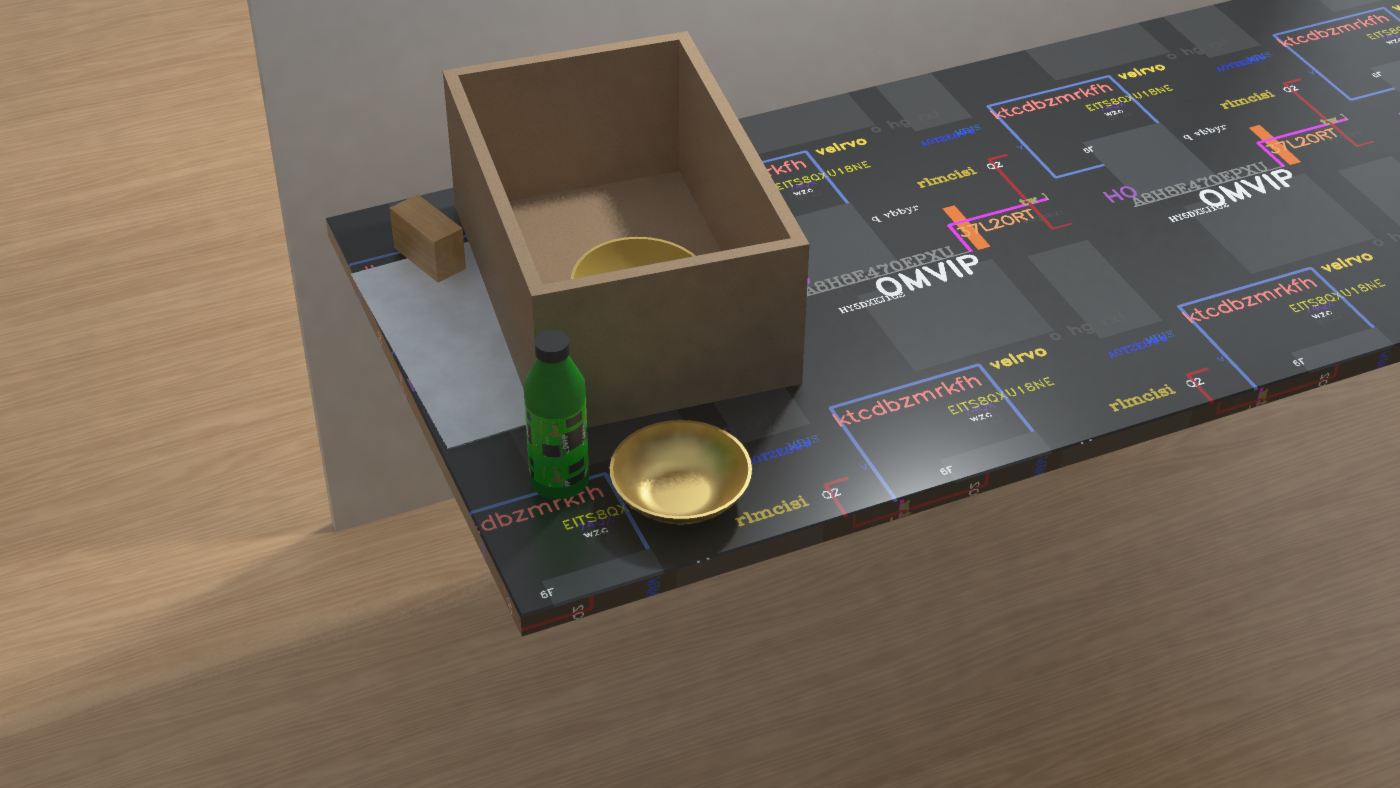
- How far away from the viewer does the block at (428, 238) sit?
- approx. 2.05 metres
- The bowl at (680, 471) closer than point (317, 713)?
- yes
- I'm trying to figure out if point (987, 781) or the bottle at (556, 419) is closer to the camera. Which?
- the bottle at (556, 419)
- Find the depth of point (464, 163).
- approx. 2.05 metres
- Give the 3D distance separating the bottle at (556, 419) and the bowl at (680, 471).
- approx. 0.15 metres
